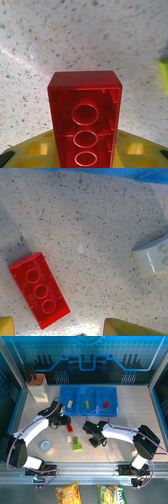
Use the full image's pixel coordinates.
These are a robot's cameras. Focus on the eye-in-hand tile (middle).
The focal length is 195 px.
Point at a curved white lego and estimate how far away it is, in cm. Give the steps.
Location: (158, 255)
Edges: (152, 241), (166, 270)
Span in the image = √((166 − 152)² + (270 − 241)²) = 32 px
Actual span ≈ 3.5 cm
Distance = focal length × actual span ÷ span in the image = 195 × 3.5 ÷ 32 = 21.3 cm
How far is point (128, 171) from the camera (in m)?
0.17
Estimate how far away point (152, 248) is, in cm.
21.1
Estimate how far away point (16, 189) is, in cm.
18.1
